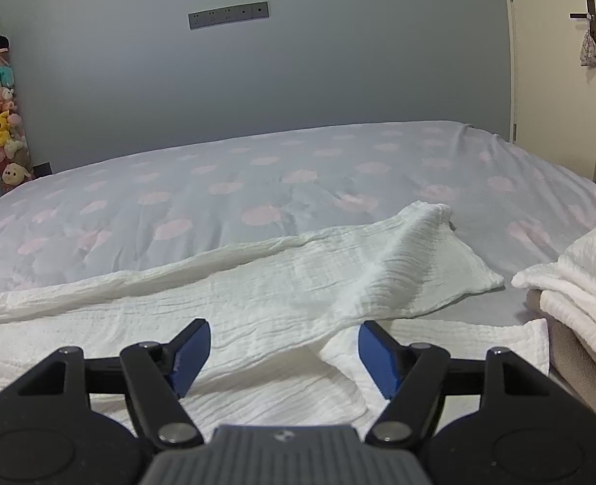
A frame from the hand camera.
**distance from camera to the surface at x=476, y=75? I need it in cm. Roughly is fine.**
181 cm

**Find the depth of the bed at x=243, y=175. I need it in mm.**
749 mm

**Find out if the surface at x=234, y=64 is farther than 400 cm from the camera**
No

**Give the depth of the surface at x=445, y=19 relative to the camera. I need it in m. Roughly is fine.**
1.65 m

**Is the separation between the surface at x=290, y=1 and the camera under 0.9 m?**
No

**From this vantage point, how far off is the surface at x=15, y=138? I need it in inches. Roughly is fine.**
62 in

